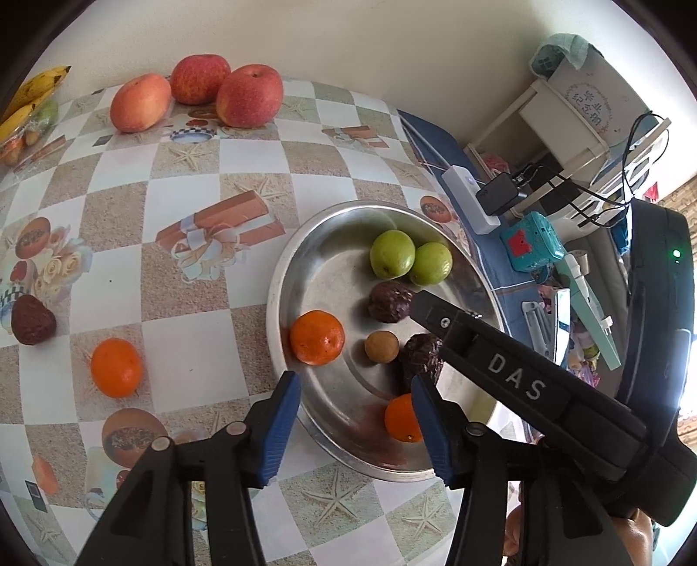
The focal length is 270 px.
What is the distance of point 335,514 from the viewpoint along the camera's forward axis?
0.487ft

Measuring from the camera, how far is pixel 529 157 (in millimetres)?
609

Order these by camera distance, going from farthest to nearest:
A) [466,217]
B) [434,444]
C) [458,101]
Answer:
[458,101] > [466,217] > [434,444]

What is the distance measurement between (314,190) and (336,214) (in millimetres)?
51

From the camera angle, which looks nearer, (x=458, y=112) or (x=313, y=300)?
(x=313, y=300)

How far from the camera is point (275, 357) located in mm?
142

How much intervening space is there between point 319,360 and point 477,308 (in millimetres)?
185

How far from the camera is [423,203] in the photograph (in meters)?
0.295

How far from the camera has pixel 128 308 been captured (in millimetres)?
134

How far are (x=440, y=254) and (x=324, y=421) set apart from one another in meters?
0.173

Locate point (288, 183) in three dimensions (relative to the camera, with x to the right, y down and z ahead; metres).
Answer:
(-0.058, -0.111, 0.218)

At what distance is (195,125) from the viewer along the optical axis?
202 mm

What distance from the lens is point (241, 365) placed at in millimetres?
162

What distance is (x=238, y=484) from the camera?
0.052m

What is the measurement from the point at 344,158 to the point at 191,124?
0.181 meters

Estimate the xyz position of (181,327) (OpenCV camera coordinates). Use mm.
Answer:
(-113, 14, 150)

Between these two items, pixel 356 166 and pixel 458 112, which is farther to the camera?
pixel 458 112

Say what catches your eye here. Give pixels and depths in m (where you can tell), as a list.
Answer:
- tangerine [116, 368]
- date [32, 320]
- steel bowl [314, 244]: 0.192 m
